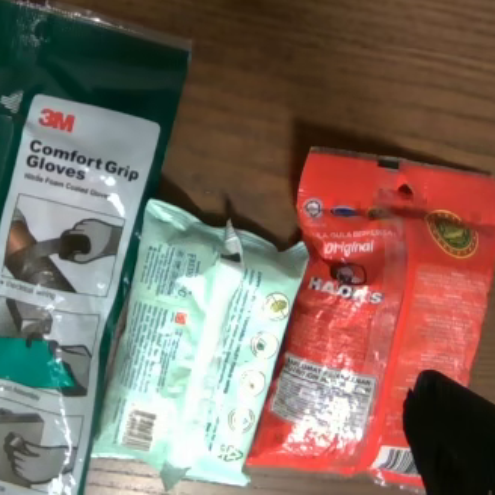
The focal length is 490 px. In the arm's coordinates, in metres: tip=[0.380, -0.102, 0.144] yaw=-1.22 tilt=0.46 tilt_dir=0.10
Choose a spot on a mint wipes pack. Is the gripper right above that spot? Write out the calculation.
Mint wipes pack: pixel (216, 281)
Where the gripper would land: (158, 295)
Error right in the picture ~ 0.026 m
Error up in the picture ~ 0.007 m
Picture right, in the arm's axes = (cos(yaw), sin(yaw)) = (cos(-1.22), sin(-1.22)) = (0.344, -0.939)
Picture up, in the arm's axes = (-sin(yaw), cos(yaw)) = (0.939, 0.344)
Move = error right * picture right + error up * picture up = 0.026 * (0.344, -0.939) + 0.007 * (0.939, 0.344) = (0.016, -0.022) m
Goal = tip + move = (0.380, -0.102) + (0.016, -0.022) = (0.396, -0.124) m
Distance to move = sqrt(0.016**2 + (-0.022)**2) = 0.027 m
Lined up (within 0.02 m)? 0.027 >= 0.02, so no
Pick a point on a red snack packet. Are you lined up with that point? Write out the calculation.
Red snack packet: pixel (400, 218)
Where the gripper would land: (158, 295)
Error right in the picture ~ 0.114 m
Error up in the picture ~ 0.036 m
Picture right, in the arm's axes = (cos(yaw), sin(yaw)) = (cos(-1.22), sin(-1.22)) = (0.344, -0.939)
Picture up, in the arm's axes = (-sin(yaw), cos(yaw)) = (0.939, 0.344)
Move = error right * picture right + error up * picture up = 0.114 * (0.344, -0.939) + 0.036 * (0.939, 0.344) = (0.073, -0.095) m
Goal = tip + move = (0.380, -0.102) + (0.073, -0.095) = (0.453, -0.197) m
Distance to move = sqrt(0.073**2 + (-0.095)**2) = 0.120 m
Lined up (within 0.02 m)? 0.120 >= 0.02, so no
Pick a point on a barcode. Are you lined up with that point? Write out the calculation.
Barcode: pixel (139, 426)
Where the gripper would land: (158, 295)
Error right in the picture ~ -0.009 m
Error up in the picture ~ -0.062 m
Picture right, in the arm's axes = (cos(yaw), sin(yaw)) = (cos(-1.22), sin(-1.22)) = (0.344, -0.939)
Picture up, in the arm's axes = (-sin(yaw), cos(yaw)) = (0.939, 0.344)
Move = error right * picture right + error up * picture up = -0.009 * (0.344, -0.939) + (-0.062) * (0.939, 0.344) = (-0.061, -0.013) m
Goal = tip + move = (0.380, -0.102) + (-0.061, -0.013) = (0.319, -0.115) m
Distance to move = sqrt((-0.061)**2 + (-0.013)**2) = 0.062 m
Lined up (within 0.02 m)? 0.062 >= 0.02, so no
